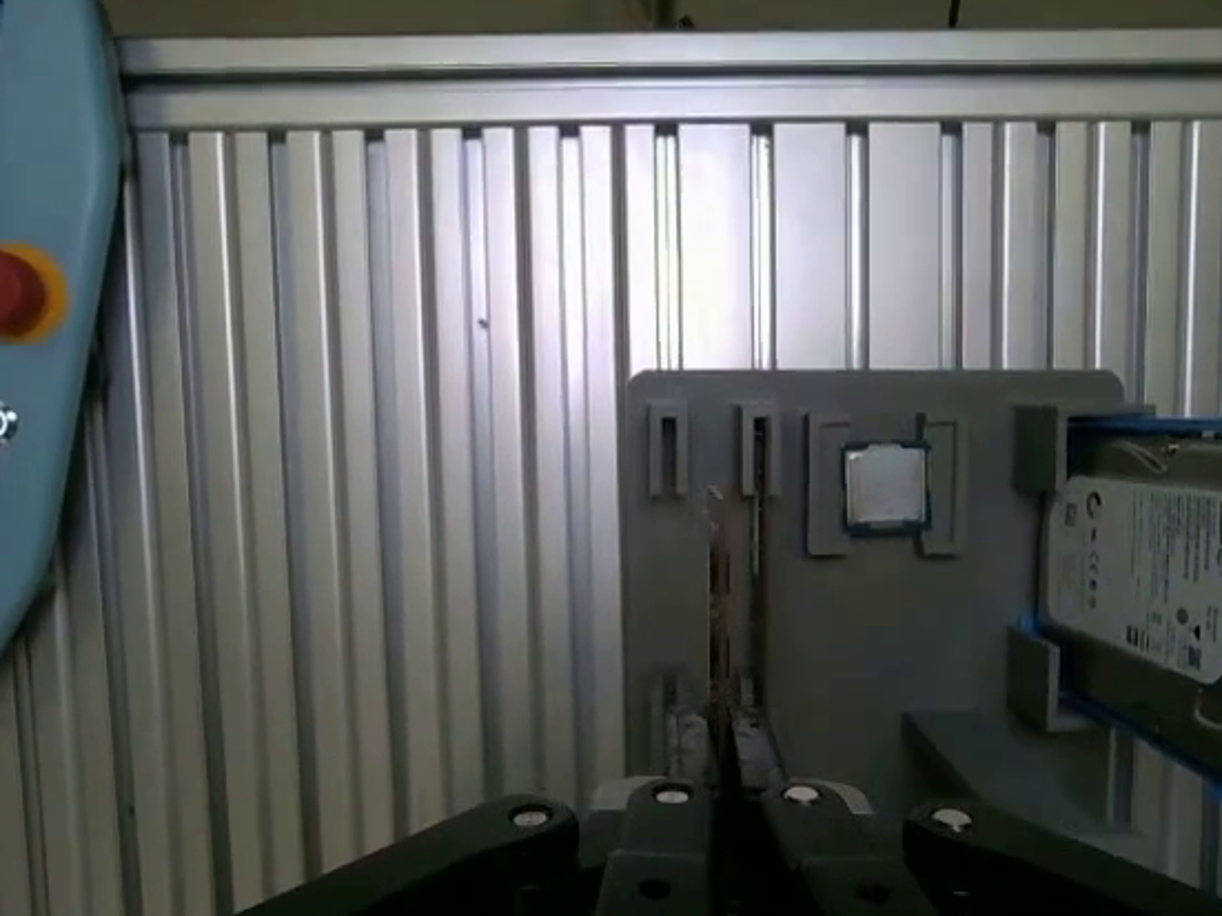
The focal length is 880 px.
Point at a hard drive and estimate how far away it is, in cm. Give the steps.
Pixel: (1196, 599)
Opposite edges: (1195, 427), (1200, 769)
Span in the image = sqrt((1200 - 1195)^2 + (769 - 427)^2) = 342 px
Physical span ≈ 10.5 cm
Distance from the camera = focal length * physical span / span in the image = 880 * 10.5 / 342 = 27.0 cm
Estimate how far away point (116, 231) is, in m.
0.356
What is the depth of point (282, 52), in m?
0.347
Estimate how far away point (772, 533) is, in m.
0.361
